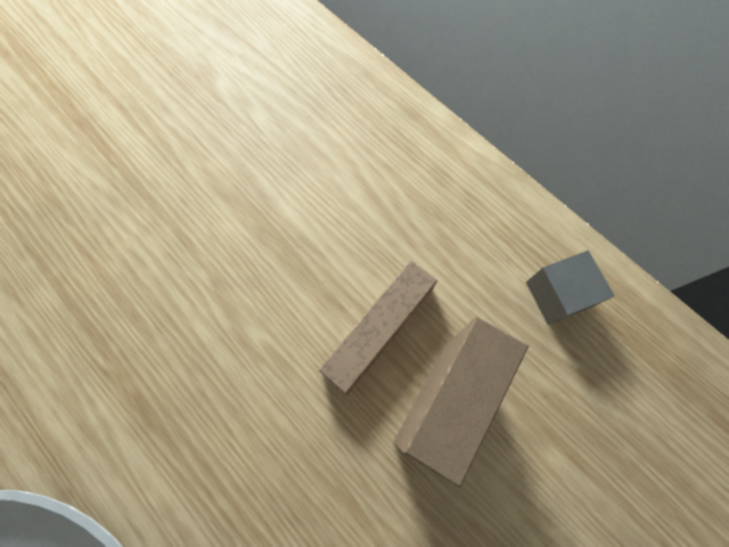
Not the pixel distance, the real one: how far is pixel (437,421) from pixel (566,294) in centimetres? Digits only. 12.8
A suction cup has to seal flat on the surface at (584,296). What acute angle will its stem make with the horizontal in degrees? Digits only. 90
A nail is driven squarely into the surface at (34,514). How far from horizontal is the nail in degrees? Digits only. 62
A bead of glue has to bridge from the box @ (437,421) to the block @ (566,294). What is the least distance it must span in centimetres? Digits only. 5.3
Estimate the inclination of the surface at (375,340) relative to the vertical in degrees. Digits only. 90
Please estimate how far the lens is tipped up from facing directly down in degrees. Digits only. 18
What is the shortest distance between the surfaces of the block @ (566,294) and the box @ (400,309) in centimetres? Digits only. 6.3
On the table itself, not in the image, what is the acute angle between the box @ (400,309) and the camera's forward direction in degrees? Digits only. 42
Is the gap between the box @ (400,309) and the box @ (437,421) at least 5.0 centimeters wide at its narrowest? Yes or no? no
